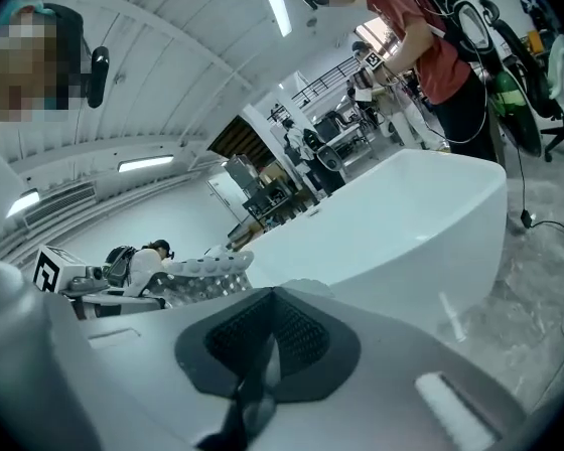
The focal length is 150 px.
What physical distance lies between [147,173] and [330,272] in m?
3.400

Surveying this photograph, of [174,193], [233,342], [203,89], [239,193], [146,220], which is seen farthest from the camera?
[239,193]

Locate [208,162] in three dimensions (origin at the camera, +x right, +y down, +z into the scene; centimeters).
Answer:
(-188.0, -160.8, 349.4)

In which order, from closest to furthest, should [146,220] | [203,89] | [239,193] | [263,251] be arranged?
1. [263,251]
2. [203,89]
3. [146,220]
4. [239,193]

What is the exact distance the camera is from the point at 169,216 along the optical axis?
9.161 ft

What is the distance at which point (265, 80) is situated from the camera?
6.555 ft

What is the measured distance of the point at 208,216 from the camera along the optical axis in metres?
3.680

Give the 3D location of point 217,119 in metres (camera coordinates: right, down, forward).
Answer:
(-1.275, -2.081, 2.456)

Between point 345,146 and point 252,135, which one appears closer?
point 345,146

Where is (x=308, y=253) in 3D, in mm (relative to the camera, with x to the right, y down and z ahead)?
(174, 181, 983)

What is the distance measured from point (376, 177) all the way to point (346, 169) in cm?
201.2

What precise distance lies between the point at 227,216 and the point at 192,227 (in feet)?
3.769

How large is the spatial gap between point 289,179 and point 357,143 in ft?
4.942

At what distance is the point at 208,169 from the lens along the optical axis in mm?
3814

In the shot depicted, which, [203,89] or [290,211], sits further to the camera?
[290,211]

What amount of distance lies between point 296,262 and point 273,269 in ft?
0.656

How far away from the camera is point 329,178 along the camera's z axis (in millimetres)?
2153

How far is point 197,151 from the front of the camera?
9.297 ft

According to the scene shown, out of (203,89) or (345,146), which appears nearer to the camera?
(203,89)

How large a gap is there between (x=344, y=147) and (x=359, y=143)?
30.8cm

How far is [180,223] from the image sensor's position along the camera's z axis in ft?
9.721

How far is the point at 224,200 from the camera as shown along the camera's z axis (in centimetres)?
404.5

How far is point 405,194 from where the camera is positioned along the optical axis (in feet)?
2.273
